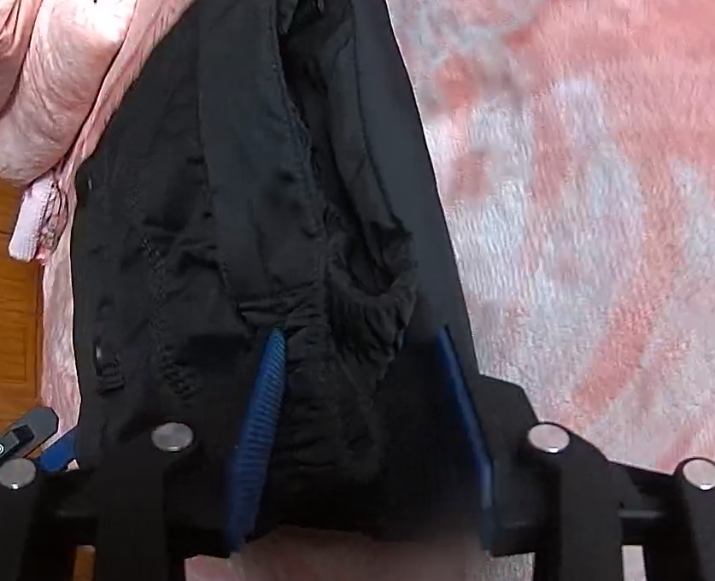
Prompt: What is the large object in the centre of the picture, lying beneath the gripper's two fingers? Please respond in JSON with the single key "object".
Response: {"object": "black garment"}

Prompt: Which has the larger distance to the camera, the spot at (x=389, y=505) or the spot at (x=705, y=191)?
Response: The spot at (x=389, y=505).

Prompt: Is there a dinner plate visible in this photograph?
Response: No, there is no dinner plate visible in the photograph.

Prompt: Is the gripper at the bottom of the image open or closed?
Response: The gripper is open.

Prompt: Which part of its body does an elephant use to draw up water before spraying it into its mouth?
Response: An elephant uses its trunk to draw up water.

